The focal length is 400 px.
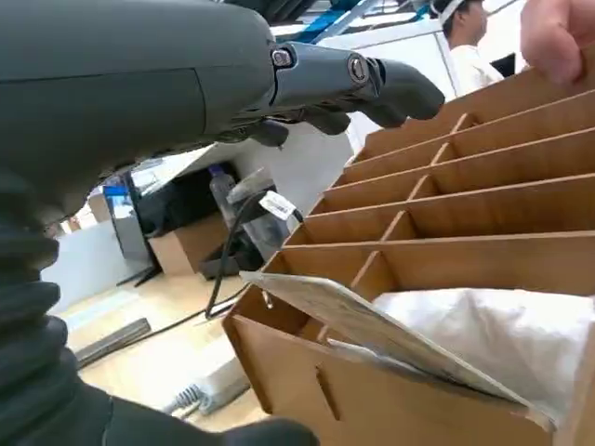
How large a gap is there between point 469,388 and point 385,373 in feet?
0.087

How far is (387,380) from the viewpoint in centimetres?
11.0

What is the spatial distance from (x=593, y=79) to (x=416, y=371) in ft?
0.466

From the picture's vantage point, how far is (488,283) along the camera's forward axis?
0.128 m

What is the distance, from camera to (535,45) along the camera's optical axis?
0.160 metres

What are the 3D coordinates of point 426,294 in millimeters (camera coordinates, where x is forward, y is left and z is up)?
(135, -45, -25)

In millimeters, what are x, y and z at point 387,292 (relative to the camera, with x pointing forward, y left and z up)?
(166, -38, -29)

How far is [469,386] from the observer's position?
0.087 meters

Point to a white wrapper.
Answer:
[501, 334]

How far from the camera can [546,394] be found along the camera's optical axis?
8.9 cm

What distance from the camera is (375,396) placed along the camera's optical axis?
4.76 inches

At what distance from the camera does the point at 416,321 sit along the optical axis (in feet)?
0.431

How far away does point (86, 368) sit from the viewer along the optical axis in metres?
0.561

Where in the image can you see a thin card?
(380, 334)
